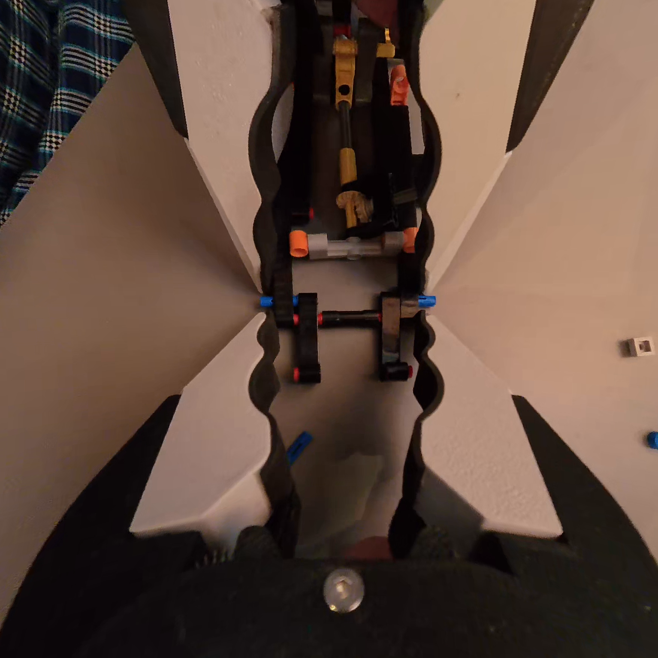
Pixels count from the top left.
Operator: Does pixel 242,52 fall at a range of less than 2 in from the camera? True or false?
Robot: false
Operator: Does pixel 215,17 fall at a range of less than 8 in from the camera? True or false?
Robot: true
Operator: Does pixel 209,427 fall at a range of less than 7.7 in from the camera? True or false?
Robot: true
